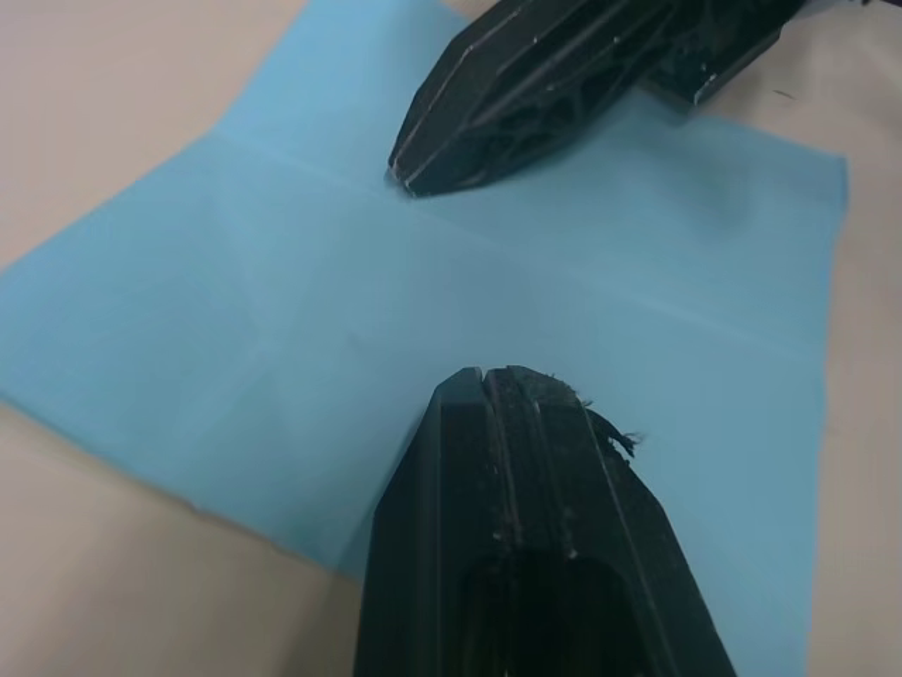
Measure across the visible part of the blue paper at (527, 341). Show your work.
Actual size ≈ 14.1 cm
Opposite edges: (127, 189), (818, 451)
Apparent size = √((818 - 127)² + (451 - 189)²) = 739 px
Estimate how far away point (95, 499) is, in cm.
8.2
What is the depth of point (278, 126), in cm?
12.5
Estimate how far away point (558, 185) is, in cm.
12.2
